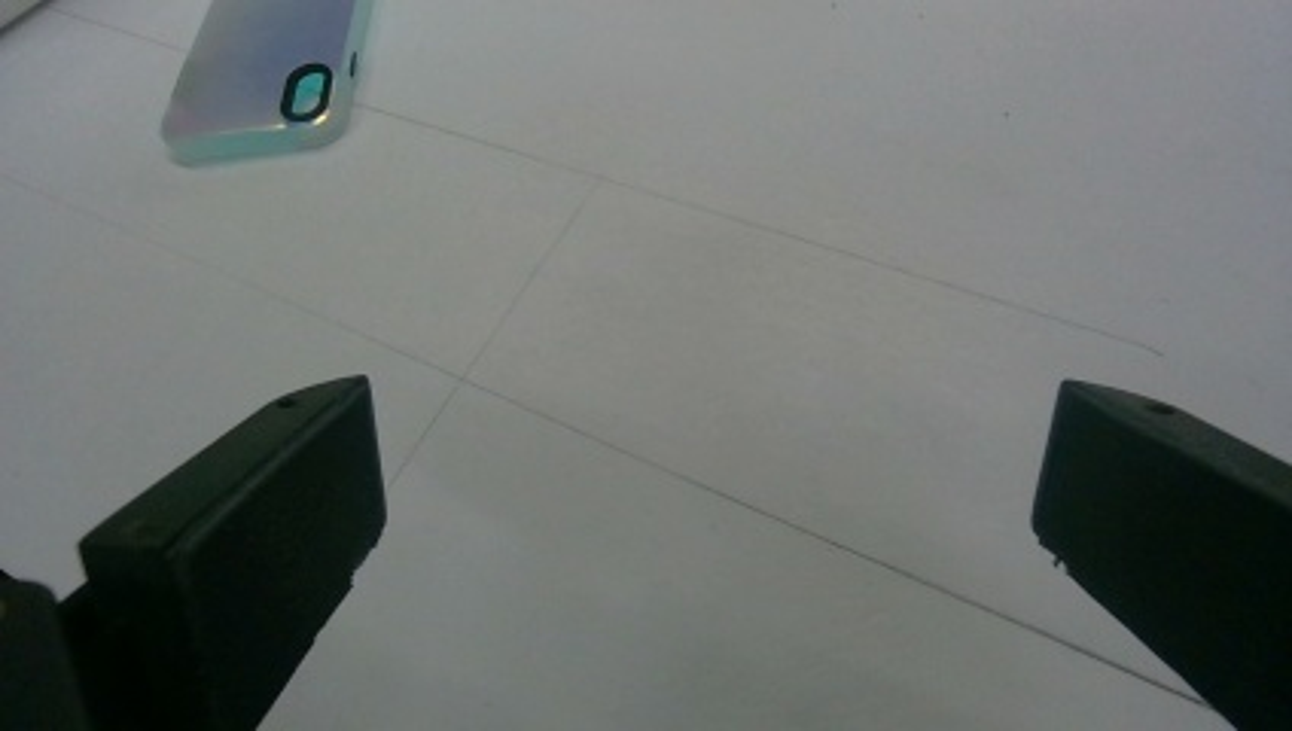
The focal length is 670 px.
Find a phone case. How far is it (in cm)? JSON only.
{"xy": [263, 98], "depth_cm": 27.2}
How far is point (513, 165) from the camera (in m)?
0.255
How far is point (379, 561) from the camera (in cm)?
18.5
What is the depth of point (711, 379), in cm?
20.3
